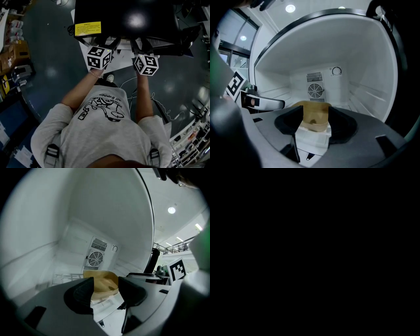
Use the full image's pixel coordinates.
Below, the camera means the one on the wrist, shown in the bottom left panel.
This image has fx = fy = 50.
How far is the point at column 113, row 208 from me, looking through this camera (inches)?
2.9 in
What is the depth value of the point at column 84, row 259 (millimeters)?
223 mm
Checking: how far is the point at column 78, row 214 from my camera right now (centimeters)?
11.3 cm
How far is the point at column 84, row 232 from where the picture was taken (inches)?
7.4 in
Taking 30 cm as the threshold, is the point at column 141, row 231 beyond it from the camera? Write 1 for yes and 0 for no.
0
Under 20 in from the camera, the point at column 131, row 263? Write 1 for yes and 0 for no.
1
